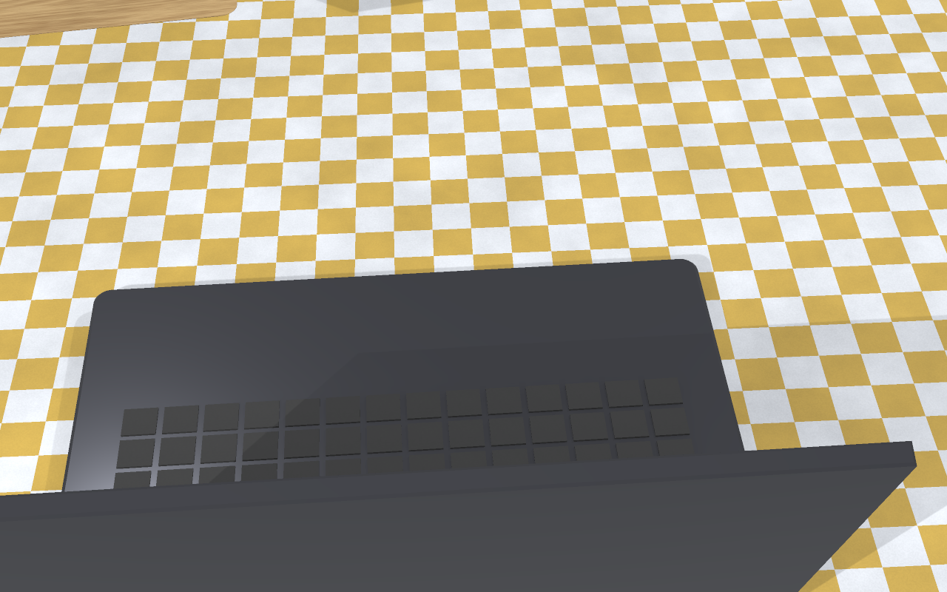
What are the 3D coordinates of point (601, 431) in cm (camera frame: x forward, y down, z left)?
(66.9, 6.3, -5.9)

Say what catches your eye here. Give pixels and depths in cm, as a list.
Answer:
- laptop (428, 409): 67.9 cm

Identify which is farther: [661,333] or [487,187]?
[487,187]

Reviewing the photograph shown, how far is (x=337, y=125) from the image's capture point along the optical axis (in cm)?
85.5

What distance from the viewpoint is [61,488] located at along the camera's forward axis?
0.665 meters

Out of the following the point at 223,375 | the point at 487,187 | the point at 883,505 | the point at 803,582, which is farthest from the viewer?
the point at 487,187

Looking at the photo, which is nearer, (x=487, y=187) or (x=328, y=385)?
(x=328, y=385)

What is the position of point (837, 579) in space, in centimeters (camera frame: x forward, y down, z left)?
(62.5, 12.3, -15.7)

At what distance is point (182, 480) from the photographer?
0.651m

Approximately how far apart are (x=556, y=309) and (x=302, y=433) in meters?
0.145

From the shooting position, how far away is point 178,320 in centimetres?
72.4

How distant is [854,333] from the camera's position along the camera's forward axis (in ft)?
2.394

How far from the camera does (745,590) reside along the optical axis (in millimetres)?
572

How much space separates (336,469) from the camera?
2.146 ft

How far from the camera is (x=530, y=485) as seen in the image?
0.428 metres

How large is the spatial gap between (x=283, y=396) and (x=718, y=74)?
363mm

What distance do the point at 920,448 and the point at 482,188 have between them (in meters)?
0.279

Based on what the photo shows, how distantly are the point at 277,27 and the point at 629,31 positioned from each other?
0.226m
